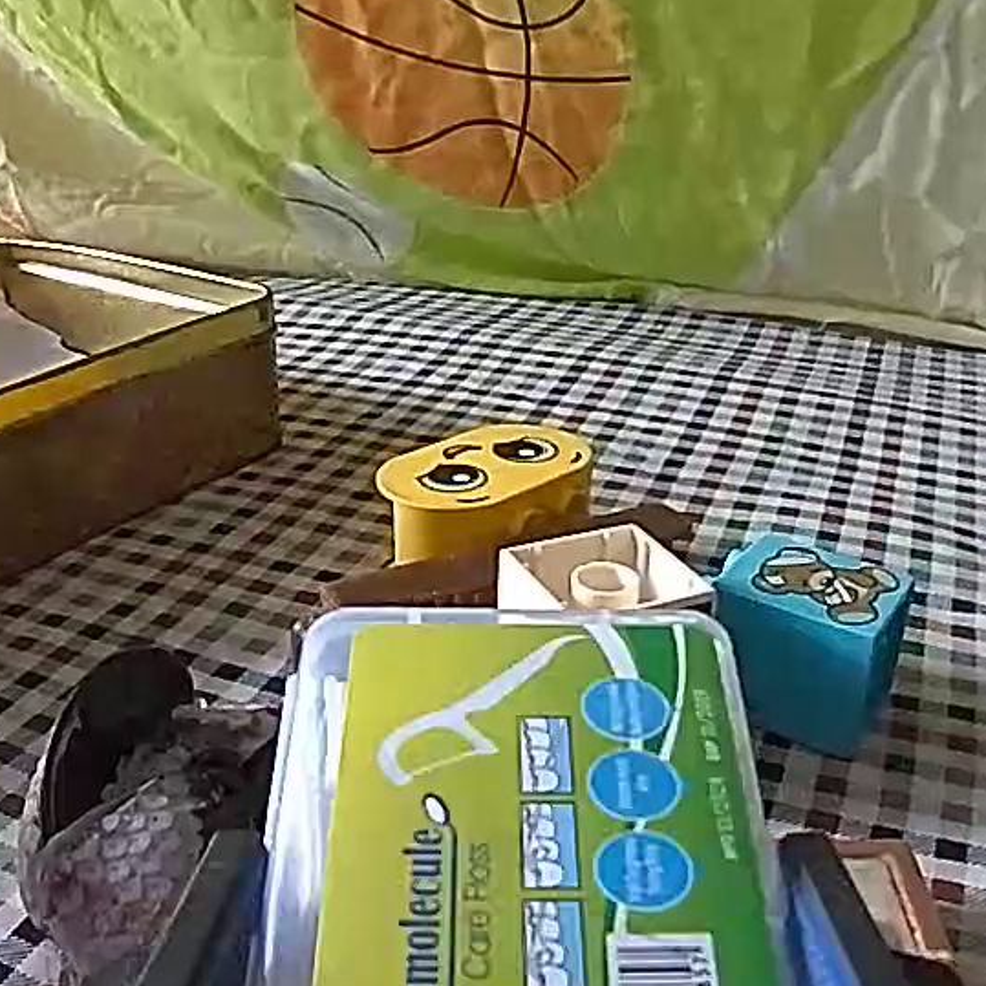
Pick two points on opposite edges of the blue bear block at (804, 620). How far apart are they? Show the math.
True span: about 4.5 cm
Opposite edges: (778, 742), (822, 543)
Apparent span = sqrt((822 - 778)^2 + (742 - 543)^2) = 204 px
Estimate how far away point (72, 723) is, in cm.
17.0
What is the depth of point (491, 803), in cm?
11.0
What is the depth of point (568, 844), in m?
0.106
